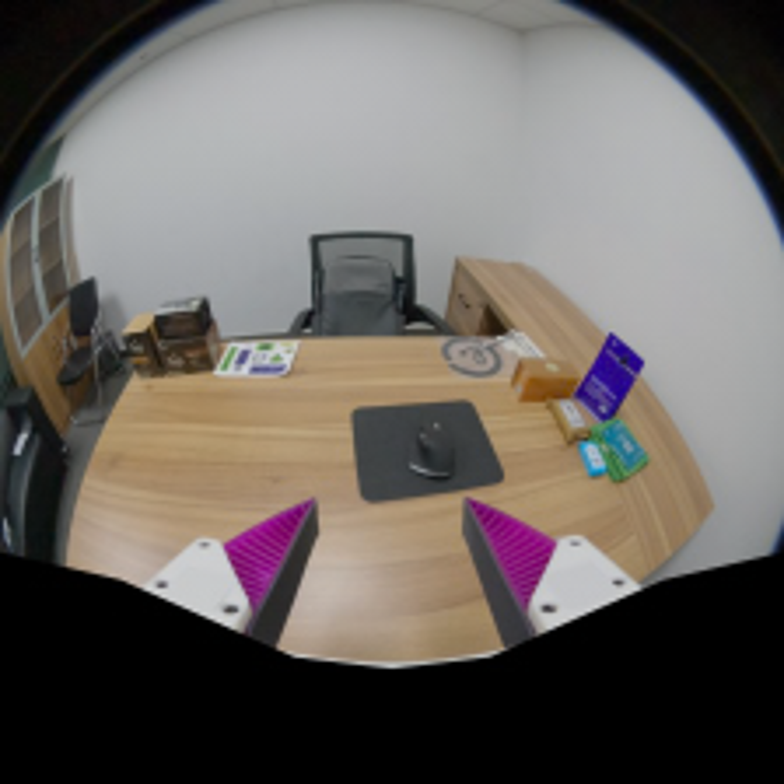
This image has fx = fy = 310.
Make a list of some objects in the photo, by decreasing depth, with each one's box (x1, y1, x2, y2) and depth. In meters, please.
1. wooden cabinet: [444, 259, 511, 336], 1.301 m
2. black office chair: [290, 231, 452, 336], 1.084 m
3. colorful printed paper: [214, 340, 298, 378], 0.708 m
4. dark brown box: [158, 322, 220, 374], 0.601 m
5. blue packet: [574, 332, 644, 420], 0.584 m
6. black mouse pad: [354, 402, 504, 500], 0.562 m
7. dark brown box: [154, 298, 214, 340], 0.554 m
8. blue packet: [578, 441, 606, 476], 0.533 m
9. green packet: [592, 416, 648, 483], 0.530 m
10. dark brown box: [122, 312, 164, 378], 0.527 m
11. black computer mouse: [410, 420, 455, 480], 0.504 m

